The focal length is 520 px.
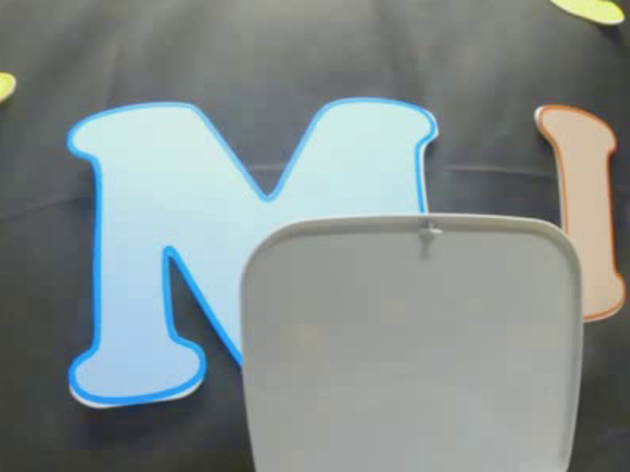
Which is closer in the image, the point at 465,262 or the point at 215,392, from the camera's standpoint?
the point at 465,262

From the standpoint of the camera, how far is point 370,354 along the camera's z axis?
26.1 cm

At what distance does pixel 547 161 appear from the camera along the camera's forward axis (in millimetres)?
610

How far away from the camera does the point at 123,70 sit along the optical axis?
0.532 m

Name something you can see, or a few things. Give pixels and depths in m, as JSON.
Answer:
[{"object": "lid", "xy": [412, 370], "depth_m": 0.263}]

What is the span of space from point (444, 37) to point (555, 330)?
1.746 ft

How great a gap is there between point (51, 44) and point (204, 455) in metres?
0.586

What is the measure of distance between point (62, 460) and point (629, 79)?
3.262 feet

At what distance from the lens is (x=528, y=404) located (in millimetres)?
271

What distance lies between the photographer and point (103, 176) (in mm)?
483

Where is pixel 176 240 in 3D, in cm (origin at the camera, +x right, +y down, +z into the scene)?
(-13.2, 0.0, 47.3)

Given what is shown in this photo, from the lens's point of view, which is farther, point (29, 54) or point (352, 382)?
point (29, 54)

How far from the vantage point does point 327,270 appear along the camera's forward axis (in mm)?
263

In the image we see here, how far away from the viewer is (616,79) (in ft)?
2.300

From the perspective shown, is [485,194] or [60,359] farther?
[485,194]

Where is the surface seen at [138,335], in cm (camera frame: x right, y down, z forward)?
(-16.7, 9.6, 44.5)

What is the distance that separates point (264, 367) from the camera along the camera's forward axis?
25.3 centimetres

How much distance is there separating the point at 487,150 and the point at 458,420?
1.414 ft
